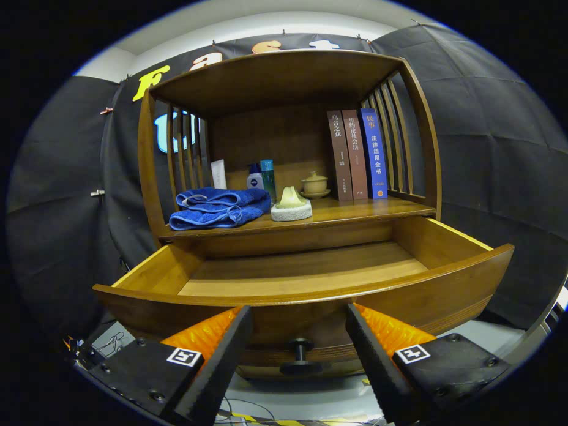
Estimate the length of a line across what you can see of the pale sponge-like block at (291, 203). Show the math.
Real size ≈ 5.9 cm
Edge pixels: (276, 203), (310, 203)
Size in pixels = 310 − 276 = 34 px
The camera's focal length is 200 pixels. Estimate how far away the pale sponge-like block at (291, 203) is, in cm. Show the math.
Depth = focal length × real size / size in pixels = 200 × 5.9 / 34 = 34.7 cm
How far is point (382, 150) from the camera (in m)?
0.42
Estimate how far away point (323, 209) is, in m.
0.40
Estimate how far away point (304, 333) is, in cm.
13.8
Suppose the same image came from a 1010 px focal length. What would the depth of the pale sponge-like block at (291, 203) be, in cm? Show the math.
Depth = focal length × real size / size in pixels = 1010 × 5.9 / 34 = 175.3 cm
